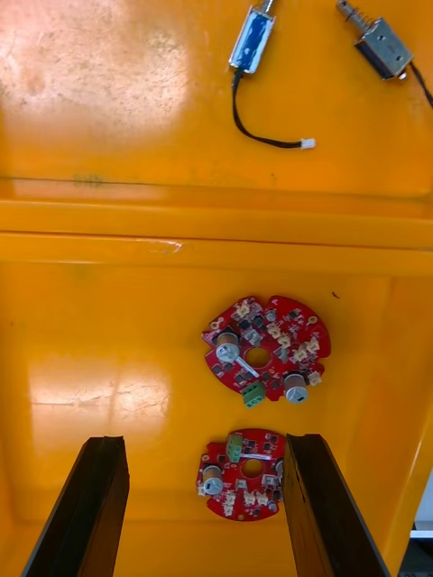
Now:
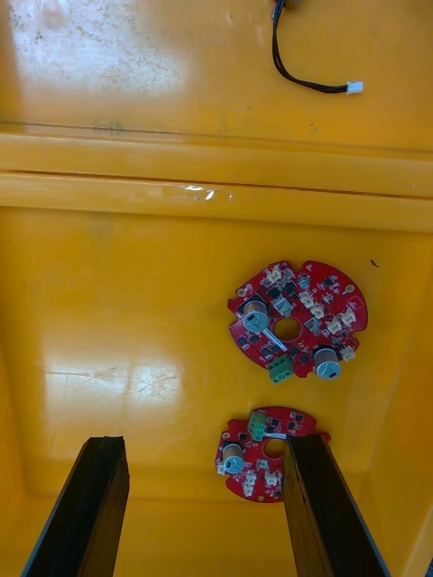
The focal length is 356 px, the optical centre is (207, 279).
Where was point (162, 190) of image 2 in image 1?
[135, 245]
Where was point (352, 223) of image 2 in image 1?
[303, 269]
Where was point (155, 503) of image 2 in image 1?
[140, 526]
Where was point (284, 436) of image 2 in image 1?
[261, 457]
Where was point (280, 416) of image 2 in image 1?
[256, 437]
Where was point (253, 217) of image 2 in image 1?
[216, 267]
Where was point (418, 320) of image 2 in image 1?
[377, 345]
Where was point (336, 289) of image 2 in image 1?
[300, 321]
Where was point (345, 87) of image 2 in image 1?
[299, 142]
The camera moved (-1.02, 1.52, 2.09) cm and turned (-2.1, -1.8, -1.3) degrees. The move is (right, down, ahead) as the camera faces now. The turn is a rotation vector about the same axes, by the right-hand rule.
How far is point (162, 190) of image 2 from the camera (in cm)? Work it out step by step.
Same point in image 1: (135, 245)
Lens distortion: small
Without the rotation = (135, 245) rotated by (2.1, 1.8, 1.3) degrees = (147, 231)
Disparity in y = 231 − 190 = 41 px
Pixels from centre = 231 − 279 = -48 px
Depth = (focal length × move down − pixels from centre × move ahead) / disparity = (356 × 1.52 − (-48) × 2.09) / 41 = (541.12 − (-100.32)) / 41 = 641.44 / 41 = 15.6 cm
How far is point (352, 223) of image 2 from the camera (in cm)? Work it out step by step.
Same point in image 1: (303, 269)
Lens distortion: small
Without the rotation = (303, 269) rotated by (2.1, 1.8, 1.3) degrees = (316, 258)
Disparity in x = 316 − 352 = -36 px
Pixels from centre = 316 − 207 = 109 px
Depth = (focal length × move right − pixels from centre × move ahead) / disparity = (356 × (-1.02) − 109 × 2.09) / (-36) = (-363.12 − 227.81) / (-36) = -590.93 / (-36) = 16.4 cm
